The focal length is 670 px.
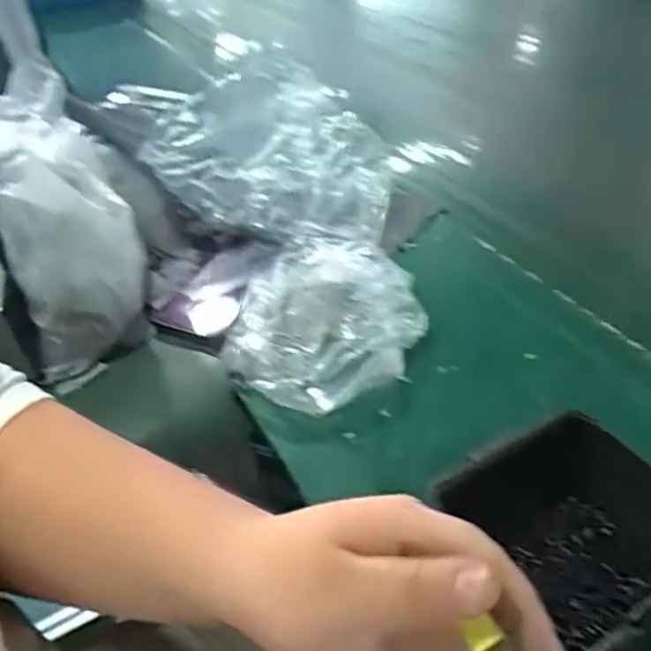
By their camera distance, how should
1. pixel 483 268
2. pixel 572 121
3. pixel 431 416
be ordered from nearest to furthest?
pixel 431 416, pixel 483 268, pixel 572 121

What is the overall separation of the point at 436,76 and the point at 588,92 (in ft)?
0.97

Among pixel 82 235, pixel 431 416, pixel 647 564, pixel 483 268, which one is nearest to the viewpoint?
pixel 647 564

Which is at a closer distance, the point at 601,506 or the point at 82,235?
the point at 601,506

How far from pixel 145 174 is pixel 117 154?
1.46 inches

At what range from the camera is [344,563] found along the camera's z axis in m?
0.25

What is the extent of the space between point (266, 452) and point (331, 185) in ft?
1.22

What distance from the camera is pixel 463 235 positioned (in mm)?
707

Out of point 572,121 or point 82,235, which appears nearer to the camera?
point 82,235

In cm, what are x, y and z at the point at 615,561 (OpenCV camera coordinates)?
(16.7, 13.6, 38.9)

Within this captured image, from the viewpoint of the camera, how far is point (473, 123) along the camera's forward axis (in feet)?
4.07

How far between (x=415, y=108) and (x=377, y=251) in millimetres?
805

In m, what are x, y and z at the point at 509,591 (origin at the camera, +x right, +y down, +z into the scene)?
(0.065, 0.094, 0.238)

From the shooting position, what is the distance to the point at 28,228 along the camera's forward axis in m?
0.55

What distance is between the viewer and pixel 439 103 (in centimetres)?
124.5

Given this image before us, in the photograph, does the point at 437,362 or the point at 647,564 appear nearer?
the point at 647,564

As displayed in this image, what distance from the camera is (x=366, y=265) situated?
58.6 centimetres

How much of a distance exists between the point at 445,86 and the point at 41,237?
0.88 m

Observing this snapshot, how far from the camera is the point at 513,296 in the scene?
0.60 m

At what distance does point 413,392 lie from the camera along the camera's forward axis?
0.53 m

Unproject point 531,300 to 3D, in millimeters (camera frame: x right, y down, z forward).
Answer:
(182, -22, 595)

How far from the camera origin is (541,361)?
0.54 m

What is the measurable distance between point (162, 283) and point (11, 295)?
0.14 meters
